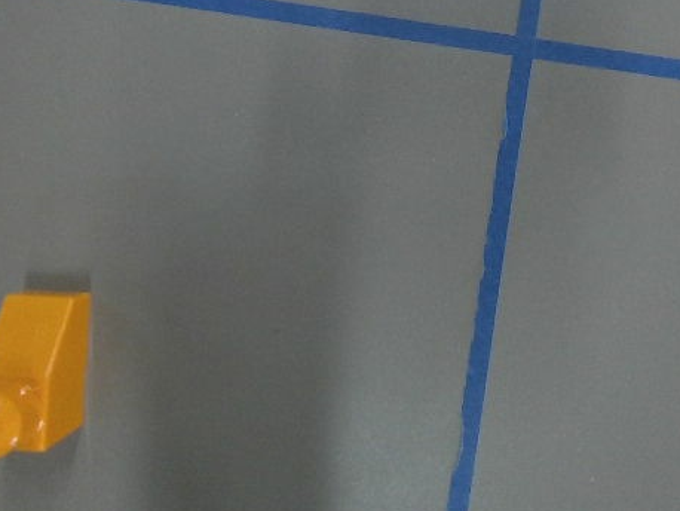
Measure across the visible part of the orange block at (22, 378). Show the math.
True span: about 6.8 cm
Edges: (18, 448), (28, 291)
Span in the image = sqrt((28 - 18)^2 + (448 - 291)^2) = 157 px
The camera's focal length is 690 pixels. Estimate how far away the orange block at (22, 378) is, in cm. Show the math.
Depth = focal length * true span / span in the image = 690 * 6.8 / 157 = 29.9 cm
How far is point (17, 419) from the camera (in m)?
0.277
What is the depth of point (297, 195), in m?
0.333
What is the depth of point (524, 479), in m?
0.329
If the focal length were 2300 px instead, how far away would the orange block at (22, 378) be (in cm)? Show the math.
Depth = focal length * true span / span in the image = 2300 * 6.8 / 157 = 99.6 cm
